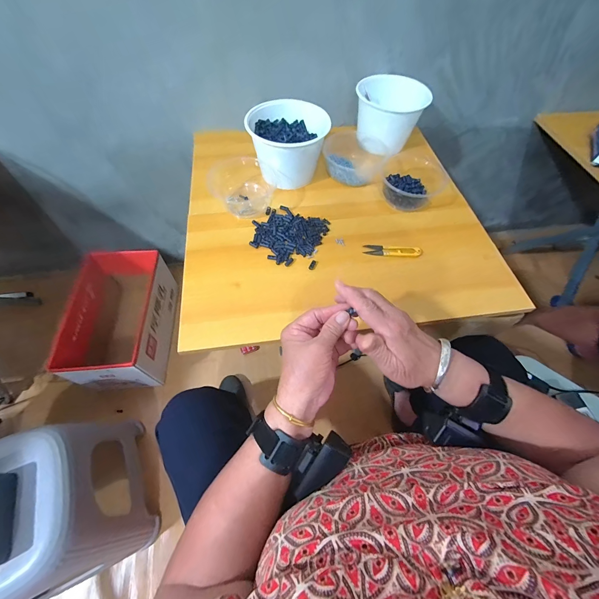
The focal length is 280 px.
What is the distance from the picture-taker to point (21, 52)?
55.0 centimetres

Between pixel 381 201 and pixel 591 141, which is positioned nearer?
pixel 381 201

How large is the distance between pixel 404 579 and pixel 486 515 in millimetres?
75

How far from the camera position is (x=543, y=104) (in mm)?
692

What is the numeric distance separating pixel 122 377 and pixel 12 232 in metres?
0.645

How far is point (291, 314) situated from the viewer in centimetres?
45.2

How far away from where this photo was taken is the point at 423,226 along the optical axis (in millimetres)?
539

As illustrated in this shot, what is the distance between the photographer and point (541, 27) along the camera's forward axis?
57.3 centimetres

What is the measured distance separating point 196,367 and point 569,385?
0.944m

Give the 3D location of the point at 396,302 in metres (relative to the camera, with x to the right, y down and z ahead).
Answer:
(0.165, 0.005, 0.472)

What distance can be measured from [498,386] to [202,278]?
43.7cm

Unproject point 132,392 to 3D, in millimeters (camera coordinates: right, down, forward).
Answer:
(-509, 281, 847)

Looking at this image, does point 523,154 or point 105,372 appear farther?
point 523,154

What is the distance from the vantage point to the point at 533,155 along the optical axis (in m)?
0.806

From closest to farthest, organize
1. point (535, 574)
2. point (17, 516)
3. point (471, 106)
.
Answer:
point (535, 574)
point (17, 516)
point (471, 106)

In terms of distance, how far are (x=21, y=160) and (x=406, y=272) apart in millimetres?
934

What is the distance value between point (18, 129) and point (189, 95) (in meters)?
0.403

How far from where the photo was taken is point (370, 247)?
527mm

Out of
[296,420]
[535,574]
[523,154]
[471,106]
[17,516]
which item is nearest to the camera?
[535,574]

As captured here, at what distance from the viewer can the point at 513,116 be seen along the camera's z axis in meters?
0.719

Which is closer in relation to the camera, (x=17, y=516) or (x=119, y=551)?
(x=17, y=516)

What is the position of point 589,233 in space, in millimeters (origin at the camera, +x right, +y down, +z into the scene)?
(868, -198, 837)

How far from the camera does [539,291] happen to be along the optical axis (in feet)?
3.277
